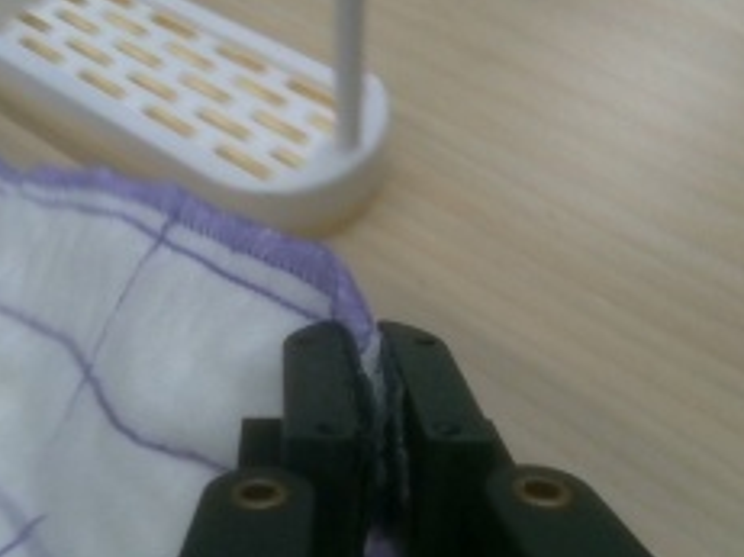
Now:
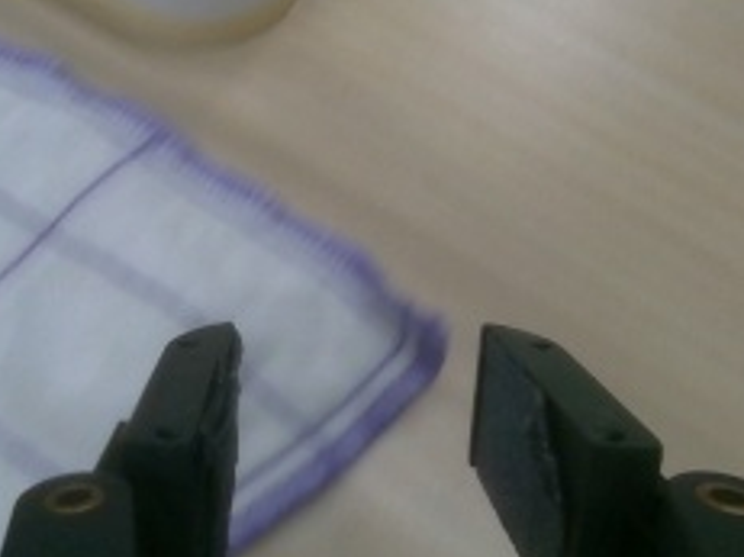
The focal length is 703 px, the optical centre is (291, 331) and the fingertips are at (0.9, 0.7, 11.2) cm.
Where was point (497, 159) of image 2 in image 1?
[573, 354]
